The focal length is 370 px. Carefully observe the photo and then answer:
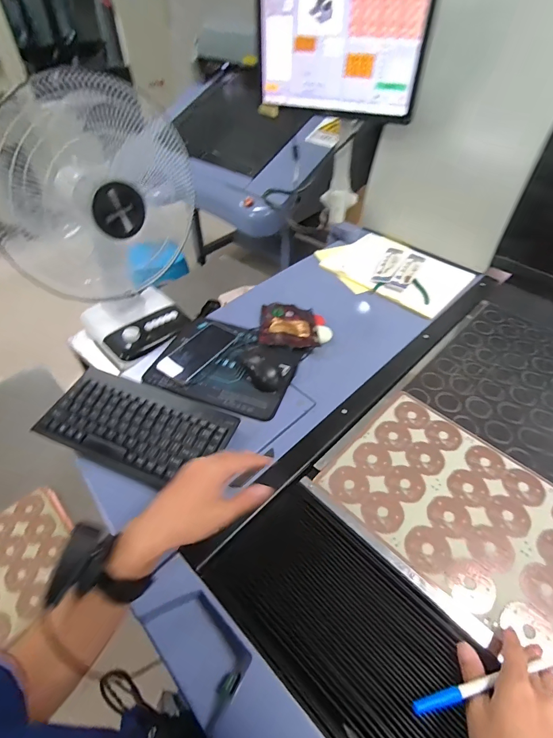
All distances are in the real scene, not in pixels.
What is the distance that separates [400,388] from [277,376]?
0.223 meters

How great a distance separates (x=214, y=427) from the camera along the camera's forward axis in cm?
57.3

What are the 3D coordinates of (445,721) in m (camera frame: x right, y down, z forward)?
(0.163, 0.341, 0.359)

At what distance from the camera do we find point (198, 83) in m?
2.028

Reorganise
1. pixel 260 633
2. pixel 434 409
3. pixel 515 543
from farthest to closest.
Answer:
pixel 434 409 > pixel 515 543 > pixel 260 633

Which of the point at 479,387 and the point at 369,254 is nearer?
the point at 479,387

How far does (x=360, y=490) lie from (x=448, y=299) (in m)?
0.528

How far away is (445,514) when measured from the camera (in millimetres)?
511

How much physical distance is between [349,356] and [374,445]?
0.206 meters

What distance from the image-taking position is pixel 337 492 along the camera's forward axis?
0.530 metres

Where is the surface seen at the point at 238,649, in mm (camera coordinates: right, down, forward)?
(-44, 322, 426)

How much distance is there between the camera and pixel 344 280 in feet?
2.929

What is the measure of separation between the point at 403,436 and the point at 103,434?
46.9 centimetres

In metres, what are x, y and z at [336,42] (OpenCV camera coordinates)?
(0.127, -0.689, 0.784)

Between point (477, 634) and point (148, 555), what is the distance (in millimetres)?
375

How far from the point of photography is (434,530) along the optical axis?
49.7 centimetres

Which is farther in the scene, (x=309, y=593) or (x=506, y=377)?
(x=506, y=377)

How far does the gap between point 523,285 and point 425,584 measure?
3.864 feet

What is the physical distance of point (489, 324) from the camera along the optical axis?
2.609ft

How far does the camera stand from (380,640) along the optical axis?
41.6 centimetres

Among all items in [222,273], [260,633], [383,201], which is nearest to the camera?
[260,633]

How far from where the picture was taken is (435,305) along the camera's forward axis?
2.711 ft

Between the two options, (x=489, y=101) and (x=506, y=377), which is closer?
(x=506, y=377)
